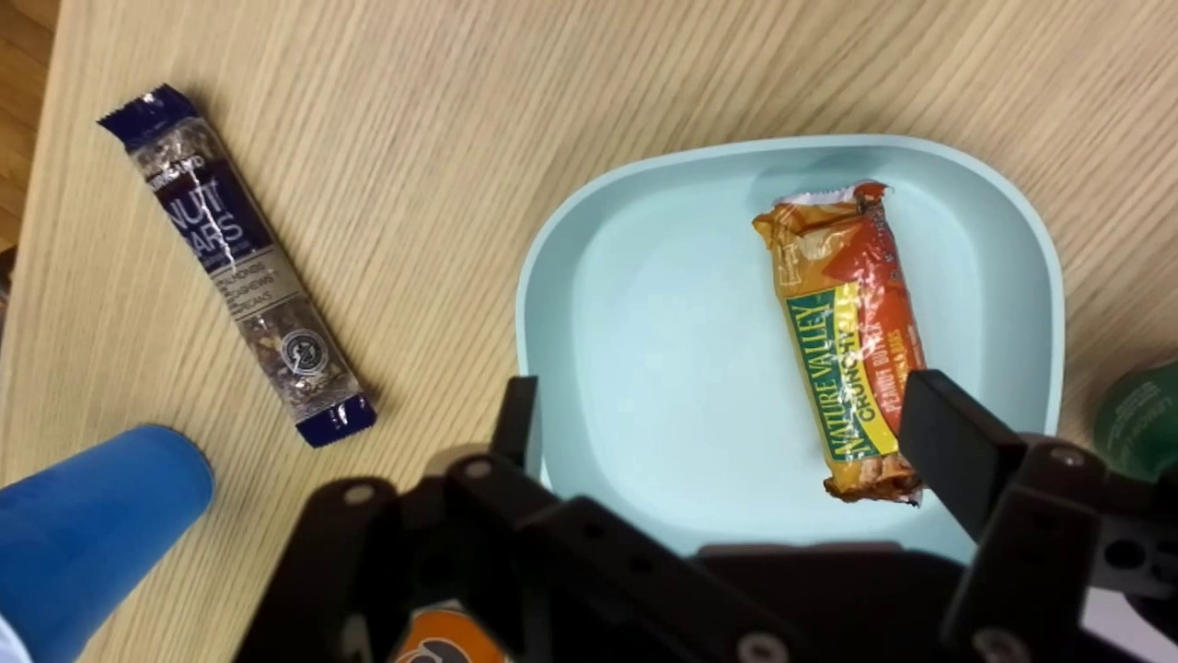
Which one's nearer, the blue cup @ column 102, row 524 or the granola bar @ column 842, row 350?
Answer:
the granola bar
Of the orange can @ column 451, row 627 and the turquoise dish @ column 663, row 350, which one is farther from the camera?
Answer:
the orange can
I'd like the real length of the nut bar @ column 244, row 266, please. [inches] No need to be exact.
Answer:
~7 in
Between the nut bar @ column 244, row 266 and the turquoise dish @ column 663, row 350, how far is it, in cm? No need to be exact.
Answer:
~18 cm
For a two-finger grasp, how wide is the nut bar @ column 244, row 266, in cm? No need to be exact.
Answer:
~3 cm
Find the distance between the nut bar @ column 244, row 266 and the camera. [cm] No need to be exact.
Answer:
~29 cm
